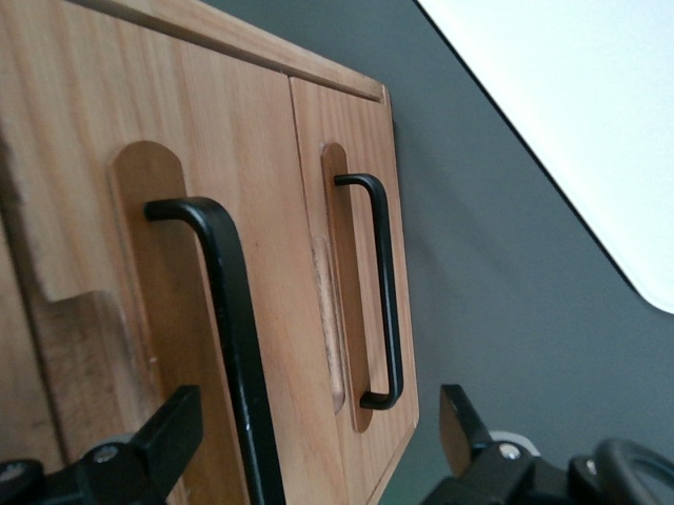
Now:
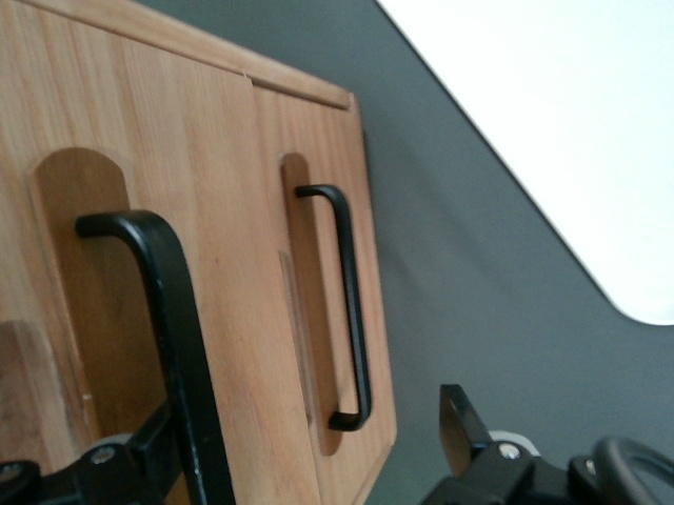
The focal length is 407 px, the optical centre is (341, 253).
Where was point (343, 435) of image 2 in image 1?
[373, 413]
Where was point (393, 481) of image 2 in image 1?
[413, 465]
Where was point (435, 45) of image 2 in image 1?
[467, 38]
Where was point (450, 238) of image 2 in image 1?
[476, 229]
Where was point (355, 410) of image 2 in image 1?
[385, 391]
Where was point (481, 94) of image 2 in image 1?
[513, 86]
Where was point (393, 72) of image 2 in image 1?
[424, 64]
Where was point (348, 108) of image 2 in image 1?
[380, 100]
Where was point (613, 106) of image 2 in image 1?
[646, 100]
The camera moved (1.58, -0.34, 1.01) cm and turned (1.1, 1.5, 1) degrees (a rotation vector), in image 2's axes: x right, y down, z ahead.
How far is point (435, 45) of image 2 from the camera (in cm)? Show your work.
In image 1: (467, 38)
Lens distortion: small
Corrected for the turn = (467, 38) rotated by (-1.1, -1.5, -1) degrees = (451, 47)
Disparity in x = 451 - 435 = 16 px
Pixels from centre = 451 - 341 = 110 px
Depth = (focal length · move right - pixels from centre · move ahead) / disparity = (407 · 1.58 - 110 · 1.01) / 16 = (643.06 - 111.1) / 16 = 531.96 / 16 = 33.2 cm
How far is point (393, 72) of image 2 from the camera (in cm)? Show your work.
In image 1: (424, 64)
Lens distortion: small
Corrected for the turn = (424, 64) rotated by (-1.1, -1.5, -1) degrees = (409, 73)
Disparity in x = 409 - 393 = 16 px
Pixels from centre = 409 - 341 = 68 px
Depth = (focal length · move right - pixels from centre · move ahead) / disparity = (407 · 1.58 - 68 · 1.01) / 16 = (643.06 - 68.68) / 16 = 574.38 / 16 = 35.9 cm
